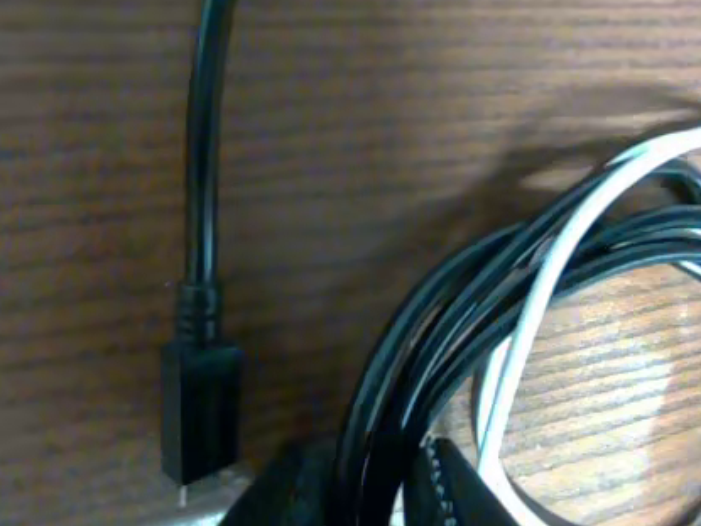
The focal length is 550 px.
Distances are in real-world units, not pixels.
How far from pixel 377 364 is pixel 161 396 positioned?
0.035 m

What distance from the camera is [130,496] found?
0.290 feet

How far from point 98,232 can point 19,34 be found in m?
0.027

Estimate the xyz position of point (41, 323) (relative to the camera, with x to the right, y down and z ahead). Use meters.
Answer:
(-0.045, 0.009, 0.080)

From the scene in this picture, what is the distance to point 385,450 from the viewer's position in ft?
0.293

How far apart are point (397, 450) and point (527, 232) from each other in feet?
0.140

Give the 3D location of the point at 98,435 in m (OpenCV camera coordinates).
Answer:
(-0.039, 0.027, 0.085)

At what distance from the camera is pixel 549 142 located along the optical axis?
10.2cm

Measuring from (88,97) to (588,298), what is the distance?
0.096 m

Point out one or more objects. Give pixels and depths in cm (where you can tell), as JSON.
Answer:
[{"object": "small black plug", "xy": [198, 401], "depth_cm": 8.3}, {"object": "thin black cord", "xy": [367, 428]}]

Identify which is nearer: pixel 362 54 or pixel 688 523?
pixel 362 54

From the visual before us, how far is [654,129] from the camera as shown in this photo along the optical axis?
0.358ft

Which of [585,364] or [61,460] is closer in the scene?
[61,460]

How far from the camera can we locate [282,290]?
0.297 ft

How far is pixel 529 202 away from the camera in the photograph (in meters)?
0.103

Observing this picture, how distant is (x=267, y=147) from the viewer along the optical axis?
0.086 metres

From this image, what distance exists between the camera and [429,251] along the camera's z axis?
98 mm

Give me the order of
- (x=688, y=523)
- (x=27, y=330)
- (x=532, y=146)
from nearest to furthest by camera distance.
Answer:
(x=27, y=330)
(x=532, y=146)
(x=688, y=523)
